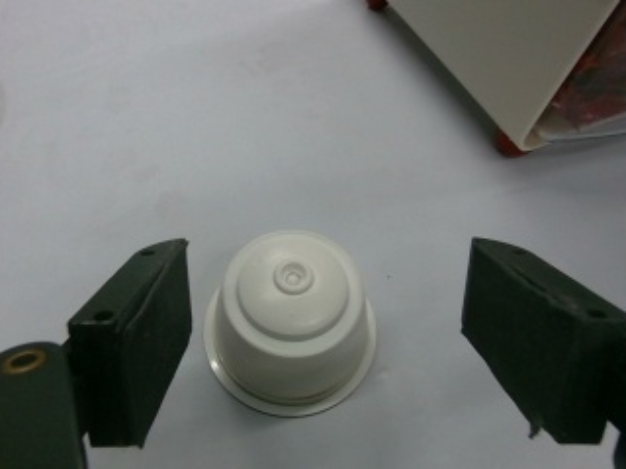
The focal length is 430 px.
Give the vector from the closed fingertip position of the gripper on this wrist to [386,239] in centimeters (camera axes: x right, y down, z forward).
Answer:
(2.2, -0.6, 4.2)

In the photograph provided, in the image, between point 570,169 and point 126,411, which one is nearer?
point 126,411

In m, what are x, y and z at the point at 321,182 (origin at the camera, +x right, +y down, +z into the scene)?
(0.003, -0.021, 0.169)

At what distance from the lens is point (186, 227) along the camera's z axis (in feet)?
0.499

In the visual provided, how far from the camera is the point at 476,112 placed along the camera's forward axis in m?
0.199

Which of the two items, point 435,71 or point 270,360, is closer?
point 270,360

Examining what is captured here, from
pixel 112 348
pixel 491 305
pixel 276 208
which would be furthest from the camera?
pixel 276 208

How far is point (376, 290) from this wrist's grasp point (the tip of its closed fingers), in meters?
0.036

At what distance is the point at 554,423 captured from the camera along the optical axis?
0.069 metres

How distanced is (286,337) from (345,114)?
4.78 inches

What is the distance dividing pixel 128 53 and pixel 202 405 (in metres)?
0.176

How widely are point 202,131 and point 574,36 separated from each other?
0.136m

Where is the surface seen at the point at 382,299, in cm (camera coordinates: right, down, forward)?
(2.3, 2.2, 14.2)

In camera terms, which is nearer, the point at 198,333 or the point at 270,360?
the point at 270,360

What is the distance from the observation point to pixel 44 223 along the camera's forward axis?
0.491ft

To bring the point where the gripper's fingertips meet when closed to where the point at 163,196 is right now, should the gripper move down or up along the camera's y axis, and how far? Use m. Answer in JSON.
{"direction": "up", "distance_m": 0.022}

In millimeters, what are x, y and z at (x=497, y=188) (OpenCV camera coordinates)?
(74, -19, 174)

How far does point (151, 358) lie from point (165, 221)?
0.087 meters

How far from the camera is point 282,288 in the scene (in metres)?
0.106

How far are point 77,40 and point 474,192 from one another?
20.8cm

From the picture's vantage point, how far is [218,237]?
151mm

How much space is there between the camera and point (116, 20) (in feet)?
0.737

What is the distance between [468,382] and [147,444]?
94mm

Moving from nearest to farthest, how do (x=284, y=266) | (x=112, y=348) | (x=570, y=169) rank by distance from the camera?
(x=112, y=348)
(x=284, y=266)
(x=570, y=169)

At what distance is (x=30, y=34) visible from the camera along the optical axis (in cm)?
21.4

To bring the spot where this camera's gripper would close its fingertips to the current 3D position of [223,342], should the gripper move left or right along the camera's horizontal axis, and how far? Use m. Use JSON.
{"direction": "left", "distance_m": 0.029}

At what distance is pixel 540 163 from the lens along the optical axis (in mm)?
184
